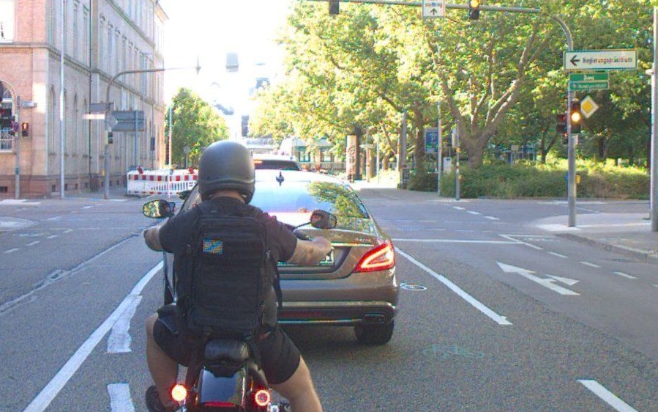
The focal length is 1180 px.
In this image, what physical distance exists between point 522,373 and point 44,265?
10.9 m

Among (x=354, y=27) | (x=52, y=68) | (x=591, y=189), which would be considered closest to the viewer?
(x=52, y=68)

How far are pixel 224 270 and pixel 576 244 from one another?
2056 cm

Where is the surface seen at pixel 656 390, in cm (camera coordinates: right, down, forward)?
(228, 122, 837)

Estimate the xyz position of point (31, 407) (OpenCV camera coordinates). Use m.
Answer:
(-1.88, 1.21, 7.43)

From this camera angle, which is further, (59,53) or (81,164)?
(81,164)

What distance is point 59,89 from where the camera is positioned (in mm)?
50779

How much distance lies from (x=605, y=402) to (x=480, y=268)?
10.1 meters

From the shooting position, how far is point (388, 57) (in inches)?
2829

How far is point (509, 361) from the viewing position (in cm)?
945

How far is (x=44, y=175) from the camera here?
47670mm

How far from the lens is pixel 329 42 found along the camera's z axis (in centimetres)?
7523

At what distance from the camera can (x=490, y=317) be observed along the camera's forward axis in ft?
39.5

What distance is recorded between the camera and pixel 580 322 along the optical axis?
465 inches

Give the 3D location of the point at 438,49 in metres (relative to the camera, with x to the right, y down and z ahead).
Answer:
(5.49, -7.47, 59.17)

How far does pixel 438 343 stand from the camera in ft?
33.3

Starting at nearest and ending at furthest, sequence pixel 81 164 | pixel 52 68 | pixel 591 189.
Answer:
pixel 52 68 → pixel 591 189 → pixel 81 164

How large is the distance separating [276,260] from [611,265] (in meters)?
15.6

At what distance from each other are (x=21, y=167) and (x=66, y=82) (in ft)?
21.6

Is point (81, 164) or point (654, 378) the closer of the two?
point (654, 378)

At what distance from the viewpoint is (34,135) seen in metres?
47.6

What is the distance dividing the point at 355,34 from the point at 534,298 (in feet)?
186

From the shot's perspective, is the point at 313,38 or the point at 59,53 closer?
the point at 59,53
